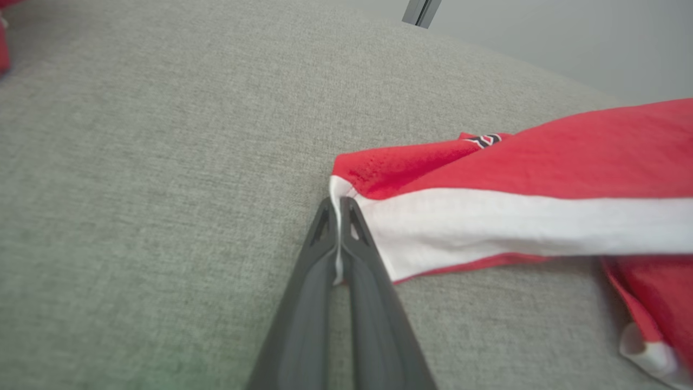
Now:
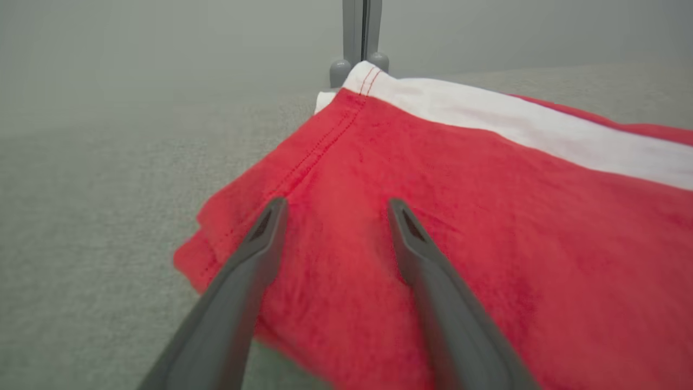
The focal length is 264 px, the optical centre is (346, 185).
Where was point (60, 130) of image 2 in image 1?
out of view
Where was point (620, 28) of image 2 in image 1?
[595, 85]
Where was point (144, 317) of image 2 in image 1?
[327, 39]
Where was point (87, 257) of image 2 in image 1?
[288, 15]
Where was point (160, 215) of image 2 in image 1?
[324, 16]
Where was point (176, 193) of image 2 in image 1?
[330, 14]
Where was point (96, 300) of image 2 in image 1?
[300, 27]
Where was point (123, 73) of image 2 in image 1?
out of view
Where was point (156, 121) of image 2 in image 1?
out of view
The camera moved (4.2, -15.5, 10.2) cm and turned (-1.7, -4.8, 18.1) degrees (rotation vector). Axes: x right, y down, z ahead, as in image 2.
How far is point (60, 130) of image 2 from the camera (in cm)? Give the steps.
Same point in image 1: out of view, so can't triangulate
Estimated depth ≈ 17.7 cm
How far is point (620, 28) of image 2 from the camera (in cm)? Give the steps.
Same point in image 1: (595, 85)
Lens distortion: too large to triangulate
Estimated depth ≈ 45.0 cm
